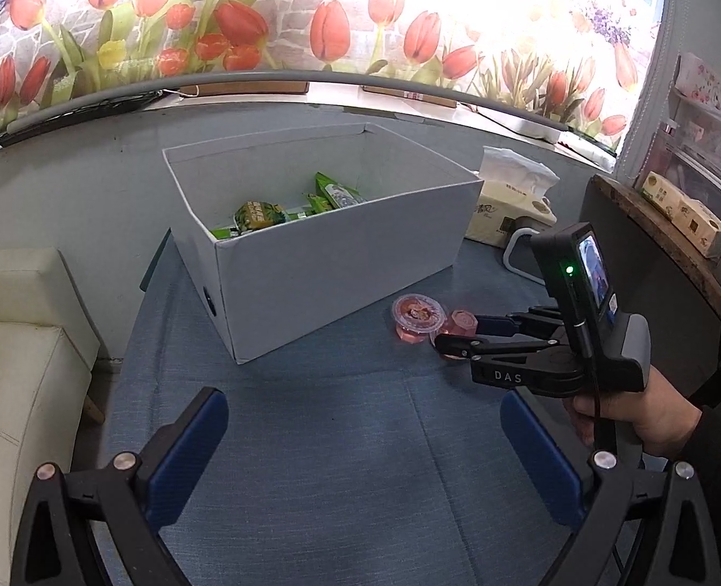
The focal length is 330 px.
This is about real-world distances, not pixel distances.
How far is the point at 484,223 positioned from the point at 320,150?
0.818ft

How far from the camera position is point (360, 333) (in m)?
0.305

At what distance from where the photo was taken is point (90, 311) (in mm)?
643

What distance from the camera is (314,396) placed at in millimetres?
249

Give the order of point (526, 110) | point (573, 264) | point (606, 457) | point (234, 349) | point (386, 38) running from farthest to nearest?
point (526, 110) → point (386, 38) → point (234, 349) → point (573, 264) → point (606, 457)

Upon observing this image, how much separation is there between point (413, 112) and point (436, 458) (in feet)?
1.757

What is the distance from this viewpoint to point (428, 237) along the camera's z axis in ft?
1.069

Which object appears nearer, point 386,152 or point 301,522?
point 301,522

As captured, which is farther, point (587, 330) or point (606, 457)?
point (587, 330)

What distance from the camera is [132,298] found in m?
0.645

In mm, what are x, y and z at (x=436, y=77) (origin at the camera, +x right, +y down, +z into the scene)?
(125, -359, 457)

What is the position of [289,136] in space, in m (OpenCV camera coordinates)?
(-0.089, -0.194, 0.372)

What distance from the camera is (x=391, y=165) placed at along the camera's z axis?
0.431 m

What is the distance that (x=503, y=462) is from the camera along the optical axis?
0.223 metres

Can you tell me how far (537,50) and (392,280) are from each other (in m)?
0.545

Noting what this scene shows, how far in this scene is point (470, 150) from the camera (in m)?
0.558

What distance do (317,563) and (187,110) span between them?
591mm

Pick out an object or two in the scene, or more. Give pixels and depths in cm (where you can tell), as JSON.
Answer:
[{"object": "box", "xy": [319, 266], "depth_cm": 24.7}, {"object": "lidded cup", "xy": [419, 317], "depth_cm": 29.1}, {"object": "cream sofa", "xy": [7, 352]}, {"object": "wooden shelf", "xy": [696, 255]}]
